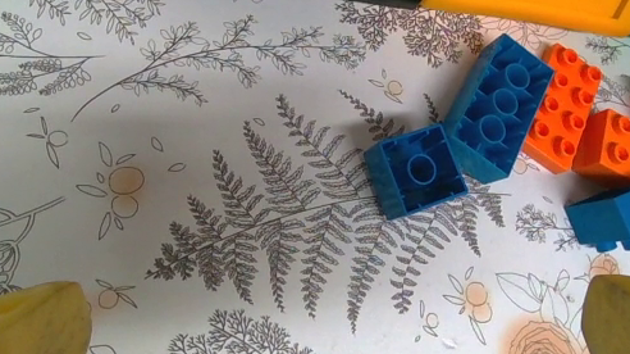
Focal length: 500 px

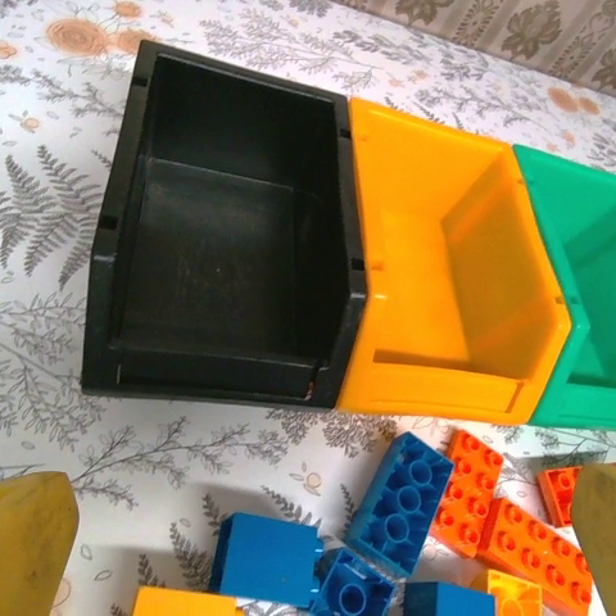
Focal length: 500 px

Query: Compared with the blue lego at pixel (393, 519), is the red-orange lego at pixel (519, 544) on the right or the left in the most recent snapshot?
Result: Right.
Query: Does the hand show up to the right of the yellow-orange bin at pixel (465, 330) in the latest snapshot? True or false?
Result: False.
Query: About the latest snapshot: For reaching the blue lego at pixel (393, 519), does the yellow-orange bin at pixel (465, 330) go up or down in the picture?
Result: Down.
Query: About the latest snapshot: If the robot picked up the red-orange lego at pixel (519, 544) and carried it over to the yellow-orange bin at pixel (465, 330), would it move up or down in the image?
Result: Up.
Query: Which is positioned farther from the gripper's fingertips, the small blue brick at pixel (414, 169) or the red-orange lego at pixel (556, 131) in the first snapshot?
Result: The red-orange lego.
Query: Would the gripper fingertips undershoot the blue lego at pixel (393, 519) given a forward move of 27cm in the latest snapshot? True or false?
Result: False.
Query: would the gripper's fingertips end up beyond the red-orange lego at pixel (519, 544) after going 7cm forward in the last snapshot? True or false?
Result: False.
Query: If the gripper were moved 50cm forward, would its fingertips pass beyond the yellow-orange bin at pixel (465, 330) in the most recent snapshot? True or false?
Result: True.
